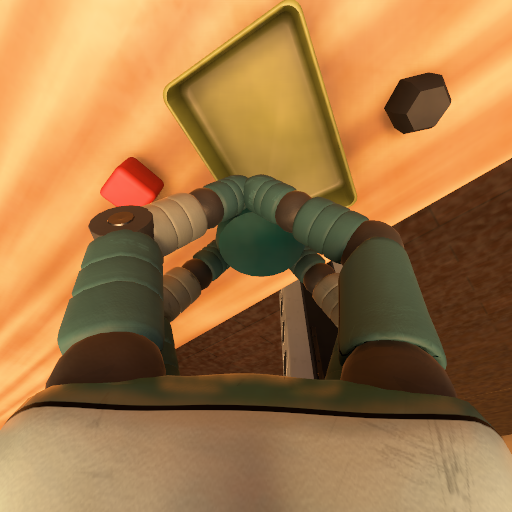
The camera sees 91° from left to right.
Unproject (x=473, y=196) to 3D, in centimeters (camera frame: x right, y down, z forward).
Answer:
(88.5, -24.2, 102.5)

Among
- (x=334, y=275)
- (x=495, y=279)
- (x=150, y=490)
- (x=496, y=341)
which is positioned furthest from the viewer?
(x=496, y=341)

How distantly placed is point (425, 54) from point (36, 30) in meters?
0.25

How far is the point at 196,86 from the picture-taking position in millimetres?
176

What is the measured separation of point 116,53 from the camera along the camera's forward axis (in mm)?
168

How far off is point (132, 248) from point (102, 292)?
1.6cm

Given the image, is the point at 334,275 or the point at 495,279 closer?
the point at 334,275

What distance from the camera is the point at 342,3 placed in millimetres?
150

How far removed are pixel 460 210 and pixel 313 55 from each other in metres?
1.25

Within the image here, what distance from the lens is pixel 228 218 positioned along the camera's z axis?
0.10 meters

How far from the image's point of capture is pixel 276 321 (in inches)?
63.67

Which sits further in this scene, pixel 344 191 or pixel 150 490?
pixel 344 191

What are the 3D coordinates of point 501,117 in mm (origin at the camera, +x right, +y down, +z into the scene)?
(181, -102, 186)

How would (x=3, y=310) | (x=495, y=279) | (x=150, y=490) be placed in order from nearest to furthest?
(x=150, y=490)
(x=3, y=310)
(x=495, y=279)

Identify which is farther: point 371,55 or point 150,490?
point 371,55

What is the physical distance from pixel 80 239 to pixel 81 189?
2.53 inches

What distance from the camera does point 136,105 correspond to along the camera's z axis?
0.19m

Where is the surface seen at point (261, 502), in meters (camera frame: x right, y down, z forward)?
(0.001, 0.025, 0.025)

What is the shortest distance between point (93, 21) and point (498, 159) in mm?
310

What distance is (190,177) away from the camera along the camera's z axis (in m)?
0.22

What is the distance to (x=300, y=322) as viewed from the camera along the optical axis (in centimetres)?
62.3

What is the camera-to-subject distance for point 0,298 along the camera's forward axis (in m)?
0.34

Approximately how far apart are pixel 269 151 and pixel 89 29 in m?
0.14
